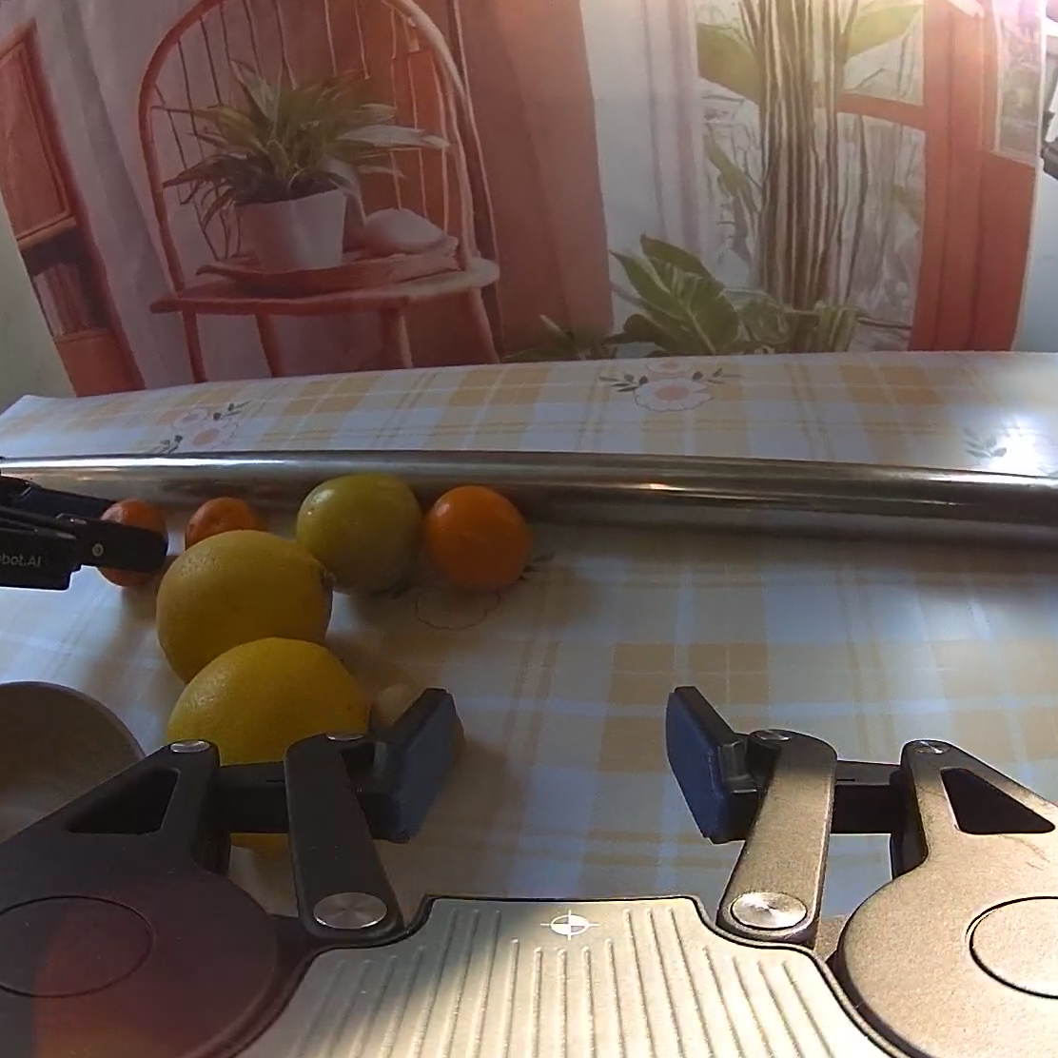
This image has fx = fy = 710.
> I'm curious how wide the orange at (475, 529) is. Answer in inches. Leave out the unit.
1.5
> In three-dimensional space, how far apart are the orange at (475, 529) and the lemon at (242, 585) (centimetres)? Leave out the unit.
8.0
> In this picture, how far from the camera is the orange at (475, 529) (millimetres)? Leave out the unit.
239
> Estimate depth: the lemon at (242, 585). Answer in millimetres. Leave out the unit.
203
